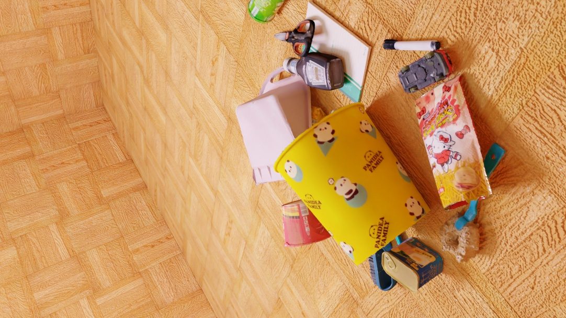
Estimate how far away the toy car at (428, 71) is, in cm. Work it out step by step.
Edges: (400, 82), (450, 60)
True size across the view ~ 9.5 cm
Size in pixels = sqrt((450 - 400)**2 + (82 - 60)**2) = 55 px
Focal length ~ 480 px
Depth = focal length * true size / size in pixels = 480 * 9.5 / 55 = 82.9 cm
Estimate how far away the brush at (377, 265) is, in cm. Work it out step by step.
Edges: (380, 249), (385, 291)
True size across the view ~ 9.8 cm
Size in pixels = sqrt((385 - 380)**2 + (291 - 249)**2) = 42 px
Depth = focal length * true size / size in pixels = 480 * 9.8 / 42 = 112.0 cm
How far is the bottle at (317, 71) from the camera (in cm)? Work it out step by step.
Edges: (283, 65), (343, 75)
True size across the view ~ 14.0 cm
Size in pixels = sqrt((343 - 283)**2 + (75 - 65)**2) = 61 px
Depth = focal length * true size / size in pixels = 480 * 14.0 / 61 = 110.2 cm
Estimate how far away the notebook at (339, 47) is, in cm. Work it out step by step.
Edges: (309, 1), (357, 102)
True size across the view ~ 24.4 cm
Size in pixels = sqrt((357 - 309)**2 + (102 - 1)**2) = 112 px
Depth = focal length * true size / size in pixels = 480 * 24.4 / 112 = 104.6 cm
